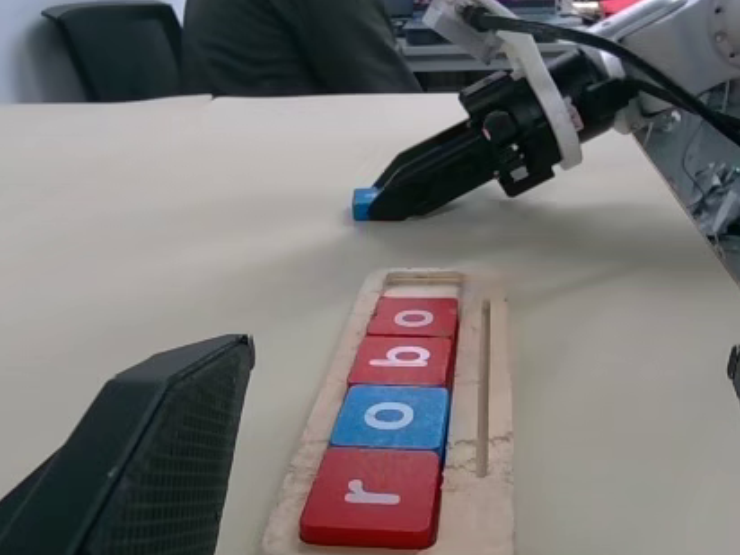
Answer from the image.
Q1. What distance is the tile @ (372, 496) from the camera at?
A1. 168 mm

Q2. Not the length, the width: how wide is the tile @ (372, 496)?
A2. 31 mm

